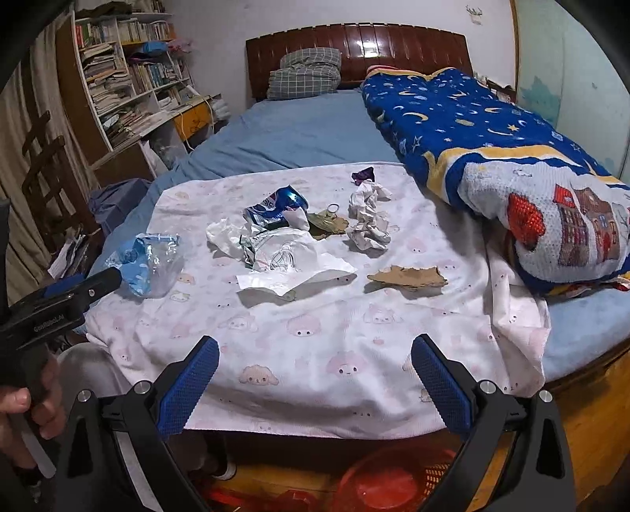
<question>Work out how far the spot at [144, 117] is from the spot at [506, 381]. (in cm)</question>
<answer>They're about 173.7 cm apart.</answer>
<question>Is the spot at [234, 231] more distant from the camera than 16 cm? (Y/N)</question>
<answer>Y</answer>
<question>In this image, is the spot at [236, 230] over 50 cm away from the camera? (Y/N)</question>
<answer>N</answer>
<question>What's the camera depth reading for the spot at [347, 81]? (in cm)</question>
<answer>I'd estimate 141.4 cm.</answer>
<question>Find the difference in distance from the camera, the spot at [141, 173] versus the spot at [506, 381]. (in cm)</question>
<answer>By about 86.0 cm.</answer>
